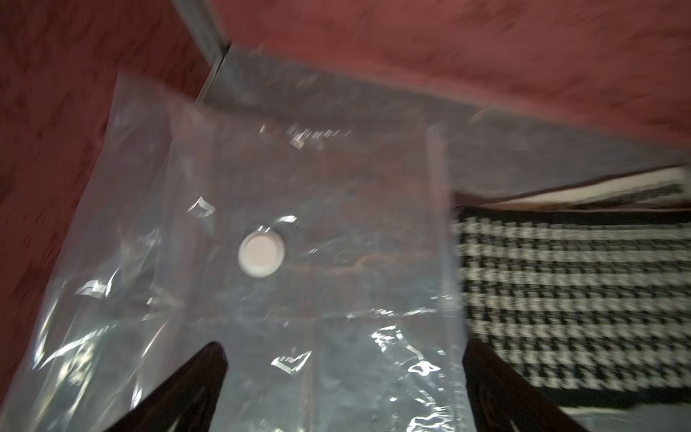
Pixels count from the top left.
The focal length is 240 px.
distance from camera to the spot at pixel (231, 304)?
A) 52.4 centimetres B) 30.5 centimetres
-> B
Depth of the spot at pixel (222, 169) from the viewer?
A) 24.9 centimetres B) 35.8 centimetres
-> B
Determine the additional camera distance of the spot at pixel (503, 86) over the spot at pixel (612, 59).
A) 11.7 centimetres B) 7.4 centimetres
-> B
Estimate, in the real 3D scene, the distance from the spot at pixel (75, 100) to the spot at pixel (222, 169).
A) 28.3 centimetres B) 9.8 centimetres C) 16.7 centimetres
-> C
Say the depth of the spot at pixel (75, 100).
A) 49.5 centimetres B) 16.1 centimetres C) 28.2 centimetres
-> C
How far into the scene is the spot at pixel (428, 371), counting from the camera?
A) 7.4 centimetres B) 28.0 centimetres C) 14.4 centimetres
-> B
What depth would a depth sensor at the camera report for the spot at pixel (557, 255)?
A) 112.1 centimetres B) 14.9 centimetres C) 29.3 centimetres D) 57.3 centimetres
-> C
